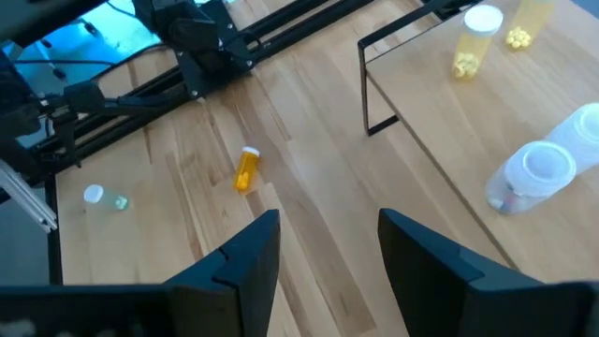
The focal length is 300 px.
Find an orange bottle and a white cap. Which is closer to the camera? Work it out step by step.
Orange bottle: at (250, 153), depth ≈ 45.1 cm
White cap: at (483, 18), depth ≈ 23.0 cm
Compare the depths: 23.0 < 45.1
Closer: white cap
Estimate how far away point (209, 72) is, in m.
0.521
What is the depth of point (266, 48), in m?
0.533
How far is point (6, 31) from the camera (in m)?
0.650
